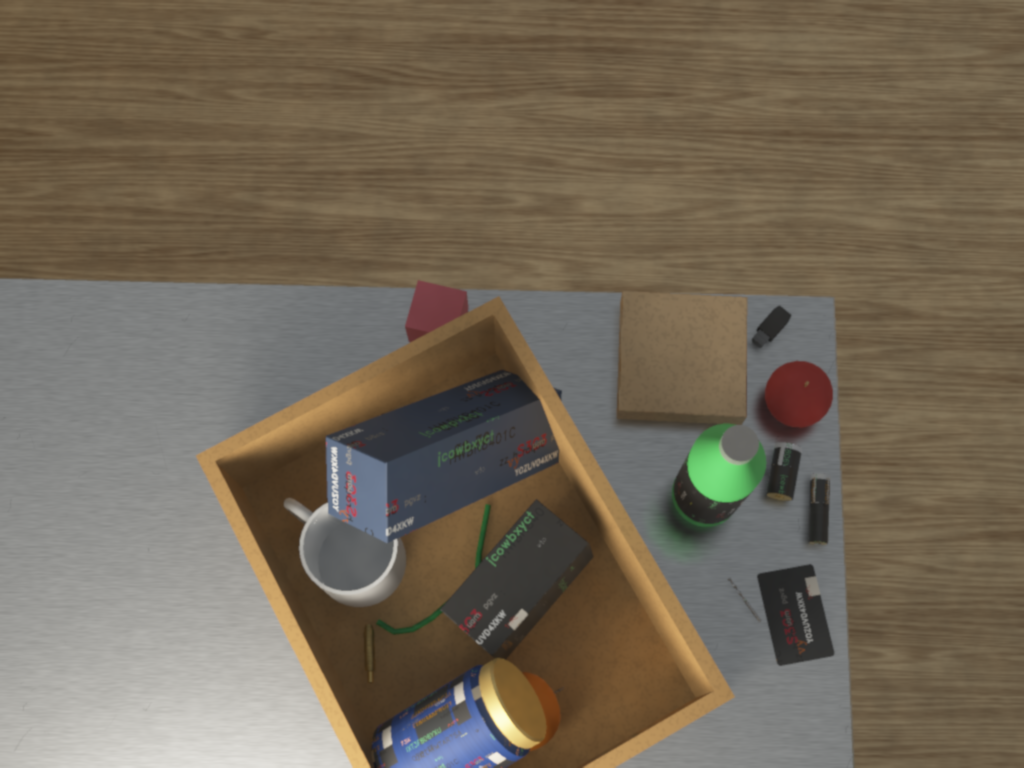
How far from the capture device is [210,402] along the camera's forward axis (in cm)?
128.5

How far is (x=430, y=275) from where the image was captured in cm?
215.6

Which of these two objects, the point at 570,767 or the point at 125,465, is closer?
the point at 570,767

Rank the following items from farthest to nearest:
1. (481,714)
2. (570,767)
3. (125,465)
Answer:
(125,465) > (570,767) > (481,714)

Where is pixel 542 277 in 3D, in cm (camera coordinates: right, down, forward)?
(5.0, -17.3, 215.4)

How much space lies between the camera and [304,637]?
3.624ft

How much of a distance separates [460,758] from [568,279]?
119.3 centimetres

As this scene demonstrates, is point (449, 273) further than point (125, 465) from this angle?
Yes

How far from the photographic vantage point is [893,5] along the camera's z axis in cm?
228.8

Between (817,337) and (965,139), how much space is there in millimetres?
1089

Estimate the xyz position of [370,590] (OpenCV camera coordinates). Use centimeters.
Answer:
(-12.2, 17.9, 114.7)

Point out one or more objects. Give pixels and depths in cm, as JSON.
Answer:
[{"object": "card", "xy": [795, 615], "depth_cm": 122.5}, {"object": "block", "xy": [433, 308], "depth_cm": 125.9}]

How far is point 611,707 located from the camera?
1201mm

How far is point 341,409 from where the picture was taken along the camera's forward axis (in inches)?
47.24

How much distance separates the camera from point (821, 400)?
1.227 m

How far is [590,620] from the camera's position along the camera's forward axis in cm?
122.2

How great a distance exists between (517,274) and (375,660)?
1045 mm

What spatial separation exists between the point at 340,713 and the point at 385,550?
0.190 m
